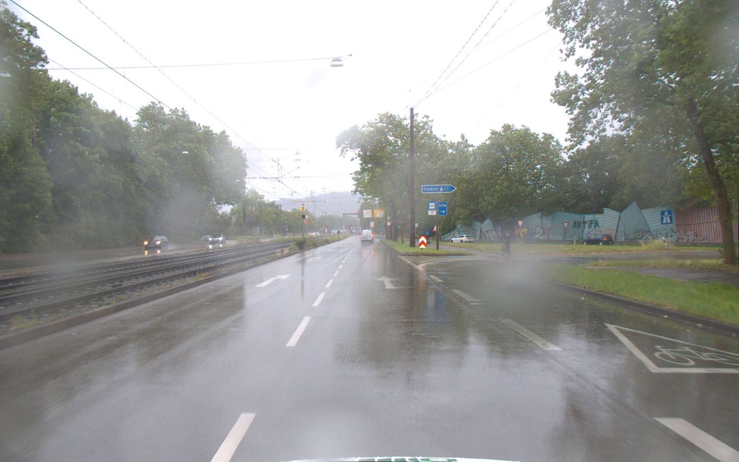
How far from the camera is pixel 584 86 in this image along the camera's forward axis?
91.1ft

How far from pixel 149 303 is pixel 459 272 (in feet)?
110

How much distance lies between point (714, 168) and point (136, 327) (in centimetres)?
2317

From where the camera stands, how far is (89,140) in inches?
2431

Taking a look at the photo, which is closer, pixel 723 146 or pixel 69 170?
pixel 723 146

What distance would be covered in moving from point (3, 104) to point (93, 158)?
800 inches

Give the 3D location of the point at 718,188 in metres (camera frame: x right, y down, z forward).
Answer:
(13.72, -1.46, 24.82)

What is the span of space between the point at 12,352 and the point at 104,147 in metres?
63.1

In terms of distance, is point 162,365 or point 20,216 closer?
point 162,365

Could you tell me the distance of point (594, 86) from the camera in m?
26.6

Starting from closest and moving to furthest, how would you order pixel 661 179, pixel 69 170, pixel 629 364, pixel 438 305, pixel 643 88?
pixel 629 364 → pixel 643 88 → pixel 438 305 → pixel 69 170 → pixel 661 179

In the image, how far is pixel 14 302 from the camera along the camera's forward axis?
42.6ft

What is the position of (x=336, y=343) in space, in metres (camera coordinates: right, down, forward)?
(-0.53, 1.51, 8.46)

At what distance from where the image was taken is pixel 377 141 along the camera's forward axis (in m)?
57.9

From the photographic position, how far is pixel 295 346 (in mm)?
8430

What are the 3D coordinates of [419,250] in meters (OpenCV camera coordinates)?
(2.92, 1.49, 41.28)

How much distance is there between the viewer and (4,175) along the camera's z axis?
137 feet

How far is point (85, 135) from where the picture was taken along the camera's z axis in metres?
58.7

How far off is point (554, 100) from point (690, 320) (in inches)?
708

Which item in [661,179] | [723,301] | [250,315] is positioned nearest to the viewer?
[250,315]

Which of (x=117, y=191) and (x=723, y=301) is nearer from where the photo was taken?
(x=723, y=301)

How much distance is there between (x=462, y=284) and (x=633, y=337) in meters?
34.9

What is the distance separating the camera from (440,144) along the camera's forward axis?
6112cm
